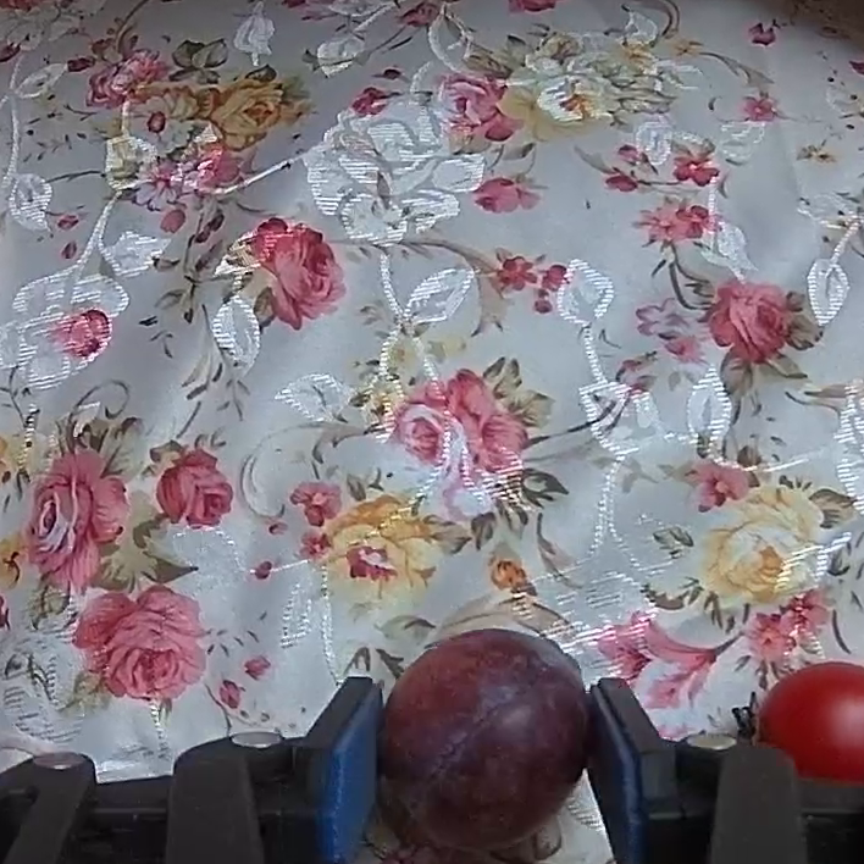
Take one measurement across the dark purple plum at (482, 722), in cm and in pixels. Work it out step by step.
Physical size ≈ 3.4 cm
Opposite edges: (482, 630), (482, 848)
Size in the image = 848 − 630 = 218 px
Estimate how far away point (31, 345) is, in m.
0.193
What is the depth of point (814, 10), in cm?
24.7
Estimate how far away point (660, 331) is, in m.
0.205
